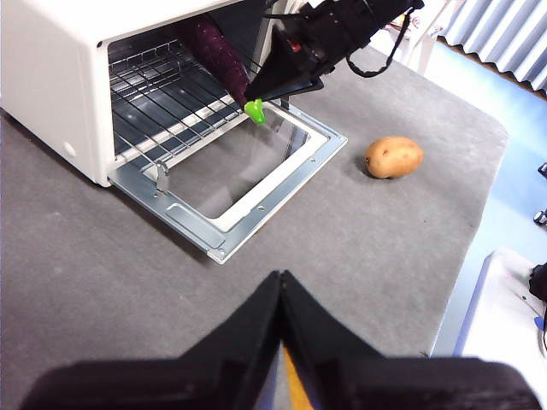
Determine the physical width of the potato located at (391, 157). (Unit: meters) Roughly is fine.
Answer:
The potato located at (391, 157): about 0.06 meters.
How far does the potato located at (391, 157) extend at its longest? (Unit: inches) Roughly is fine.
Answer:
around 3 inches
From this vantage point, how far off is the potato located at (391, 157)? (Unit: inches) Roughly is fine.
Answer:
Depth: 22 inches.
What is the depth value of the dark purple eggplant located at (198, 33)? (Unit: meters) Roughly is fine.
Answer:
Looks like 0.48 meters.
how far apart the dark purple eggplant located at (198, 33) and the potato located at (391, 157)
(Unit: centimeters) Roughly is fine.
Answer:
They're about 31 centimeters apart.
